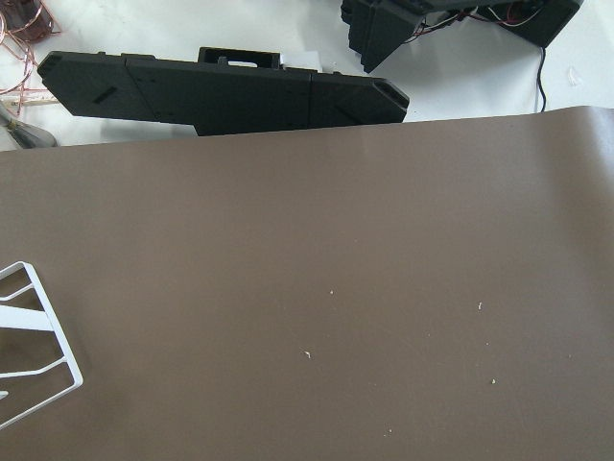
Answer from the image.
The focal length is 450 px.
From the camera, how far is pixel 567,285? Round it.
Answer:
0.45 m
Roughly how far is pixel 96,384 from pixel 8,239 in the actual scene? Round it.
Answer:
0.17 m
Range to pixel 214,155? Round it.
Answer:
0.47 m
